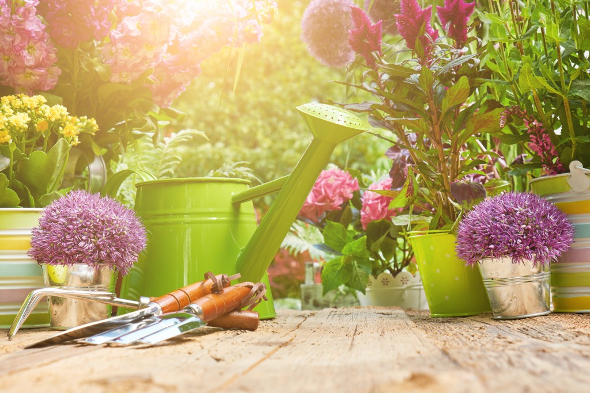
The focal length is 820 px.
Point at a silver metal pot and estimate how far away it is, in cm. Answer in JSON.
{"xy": [78, 282], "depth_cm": 87.8}
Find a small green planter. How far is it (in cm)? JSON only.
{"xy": [447, 277], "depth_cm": 97.5}
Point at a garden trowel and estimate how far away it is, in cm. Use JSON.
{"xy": [142, 313], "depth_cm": 76.7}
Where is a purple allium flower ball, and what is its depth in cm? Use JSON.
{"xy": [87, 232], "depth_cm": 86.2}
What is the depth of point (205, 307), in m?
0.796
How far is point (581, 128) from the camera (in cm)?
91.9
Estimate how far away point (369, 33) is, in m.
0.949
